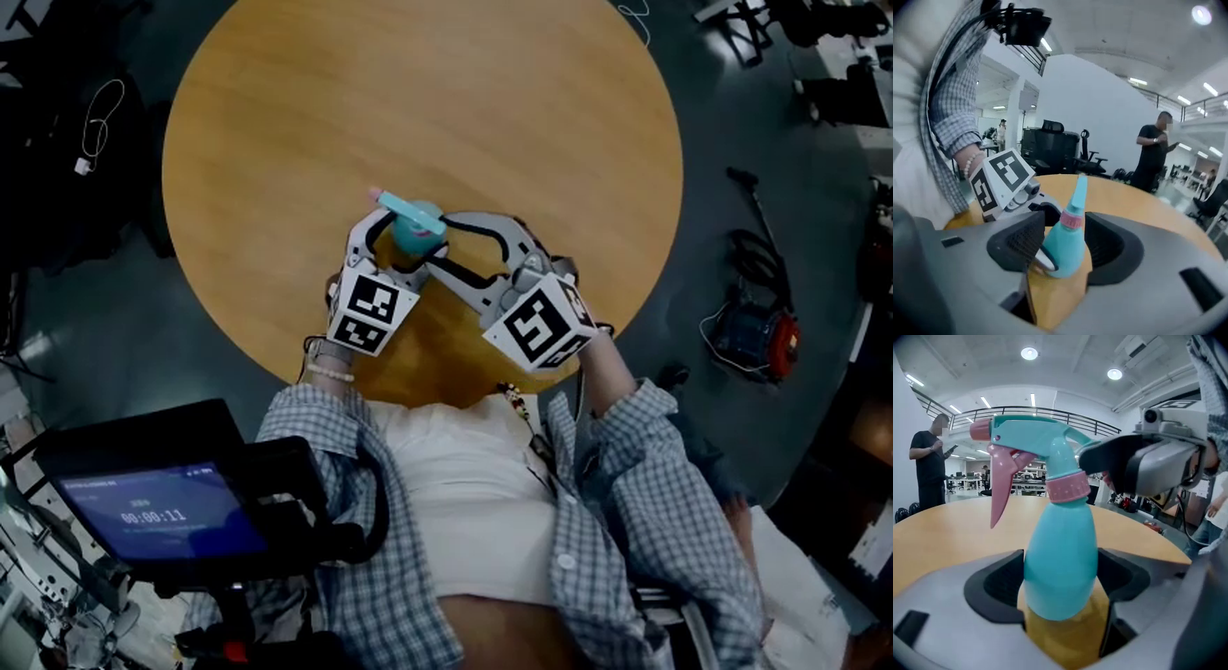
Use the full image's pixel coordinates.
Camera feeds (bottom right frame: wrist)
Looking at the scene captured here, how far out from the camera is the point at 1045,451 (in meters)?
0.071

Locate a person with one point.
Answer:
[929,466]

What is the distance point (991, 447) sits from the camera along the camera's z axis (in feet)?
0.245

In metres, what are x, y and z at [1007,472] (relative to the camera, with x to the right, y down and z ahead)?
(-0.047, -0.027, 0.079)

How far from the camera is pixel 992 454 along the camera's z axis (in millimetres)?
76

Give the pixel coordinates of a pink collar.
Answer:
(1067, 487)

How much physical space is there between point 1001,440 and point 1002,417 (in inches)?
1.11

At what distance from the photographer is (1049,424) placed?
0.231ft

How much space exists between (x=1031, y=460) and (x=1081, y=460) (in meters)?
0.050

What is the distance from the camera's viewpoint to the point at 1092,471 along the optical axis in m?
0.101

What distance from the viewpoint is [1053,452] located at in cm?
6.8

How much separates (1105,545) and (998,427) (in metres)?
0.290

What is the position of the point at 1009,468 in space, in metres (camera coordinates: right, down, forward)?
(-0.046, -0.030, 0.079)

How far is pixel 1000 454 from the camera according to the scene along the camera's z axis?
76 millimetres

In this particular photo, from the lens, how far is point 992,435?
0.237ft
